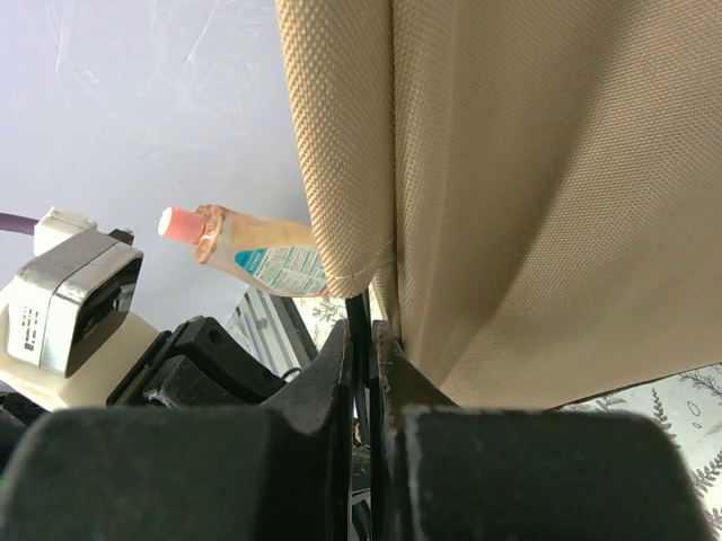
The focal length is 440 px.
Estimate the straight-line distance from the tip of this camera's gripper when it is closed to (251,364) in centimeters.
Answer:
8.5

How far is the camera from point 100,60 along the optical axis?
433mm

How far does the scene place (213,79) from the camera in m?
0.48

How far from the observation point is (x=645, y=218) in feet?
0.40

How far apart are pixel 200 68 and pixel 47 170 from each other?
0.20 m

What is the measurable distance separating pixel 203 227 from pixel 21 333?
0.917 ft

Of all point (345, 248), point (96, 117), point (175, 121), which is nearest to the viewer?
point (345, 248)

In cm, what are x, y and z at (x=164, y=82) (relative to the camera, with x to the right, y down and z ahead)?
(-21.5, -20.6, 46.7)

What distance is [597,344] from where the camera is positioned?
0.548ft

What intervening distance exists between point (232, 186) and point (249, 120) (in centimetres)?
9.0

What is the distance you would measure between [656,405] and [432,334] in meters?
0.21

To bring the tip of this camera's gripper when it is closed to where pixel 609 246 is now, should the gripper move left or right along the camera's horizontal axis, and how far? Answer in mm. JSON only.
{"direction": "right", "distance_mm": 73}

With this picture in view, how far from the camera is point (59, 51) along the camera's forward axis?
41.6cm

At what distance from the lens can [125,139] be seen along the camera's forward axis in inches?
19.12

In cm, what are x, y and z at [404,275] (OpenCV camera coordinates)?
(1.0, 0.0, 11.7)

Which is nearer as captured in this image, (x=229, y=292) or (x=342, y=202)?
(x=342, y=202)

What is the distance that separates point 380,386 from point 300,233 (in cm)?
40.6

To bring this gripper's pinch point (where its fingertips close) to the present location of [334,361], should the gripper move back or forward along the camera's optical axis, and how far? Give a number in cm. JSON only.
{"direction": "back", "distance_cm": 4.6}

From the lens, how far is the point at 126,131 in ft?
1.58

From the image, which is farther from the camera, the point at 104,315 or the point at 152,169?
the point at 152,169

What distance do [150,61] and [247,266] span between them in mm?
234

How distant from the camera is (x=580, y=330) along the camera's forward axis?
0.16 m

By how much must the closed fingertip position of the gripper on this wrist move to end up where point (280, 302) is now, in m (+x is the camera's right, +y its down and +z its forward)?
(-0.116, 0.018, 0.463)

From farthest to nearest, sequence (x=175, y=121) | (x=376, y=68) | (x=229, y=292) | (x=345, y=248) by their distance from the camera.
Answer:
(x=229, y=292), (x=175, y=121), (x=345, y=248), (x=376, y=68)

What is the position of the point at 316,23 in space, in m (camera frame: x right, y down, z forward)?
(-0.008, -0.041, 0.072)

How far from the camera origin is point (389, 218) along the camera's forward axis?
0.10 metres

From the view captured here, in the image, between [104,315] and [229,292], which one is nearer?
[104,315]
